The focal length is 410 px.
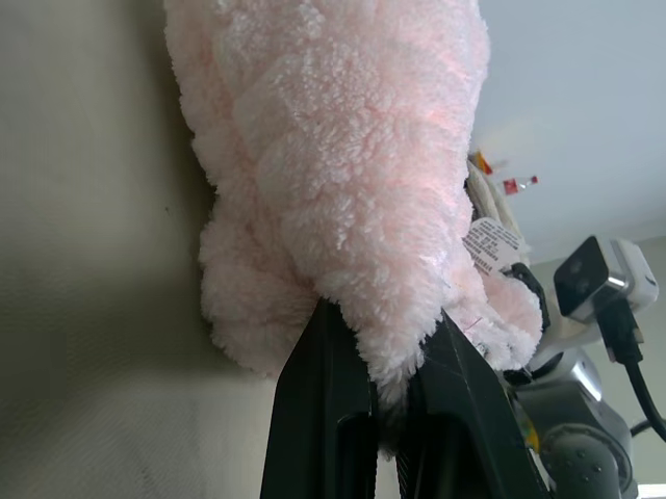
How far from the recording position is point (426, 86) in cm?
7.6

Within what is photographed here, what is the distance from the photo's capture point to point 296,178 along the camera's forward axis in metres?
0.07

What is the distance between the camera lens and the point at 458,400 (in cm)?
5.9

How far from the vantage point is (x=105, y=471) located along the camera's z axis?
0.07m

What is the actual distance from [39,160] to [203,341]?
1.98 inches

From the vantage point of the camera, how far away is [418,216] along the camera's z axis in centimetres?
6.8

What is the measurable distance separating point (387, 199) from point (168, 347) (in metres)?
0.06

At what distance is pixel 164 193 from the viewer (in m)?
0.10

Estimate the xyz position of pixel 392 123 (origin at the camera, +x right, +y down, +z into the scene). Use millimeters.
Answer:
(10, -22, 71)

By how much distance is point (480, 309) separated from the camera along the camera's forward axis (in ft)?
0.33

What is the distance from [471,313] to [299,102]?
63 millimetres

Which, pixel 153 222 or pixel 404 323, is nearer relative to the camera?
pixel 404 323

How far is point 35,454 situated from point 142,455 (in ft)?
0.06

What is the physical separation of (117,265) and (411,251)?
57 mm

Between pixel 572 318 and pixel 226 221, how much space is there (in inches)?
8.67

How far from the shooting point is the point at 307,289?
8.4 cm

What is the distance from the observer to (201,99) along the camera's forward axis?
0.10 meters

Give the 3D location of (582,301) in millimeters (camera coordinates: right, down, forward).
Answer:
(140, 28, 227)

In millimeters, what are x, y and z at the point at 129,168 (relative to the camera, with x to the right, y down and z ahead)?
(-44, -18, 88)
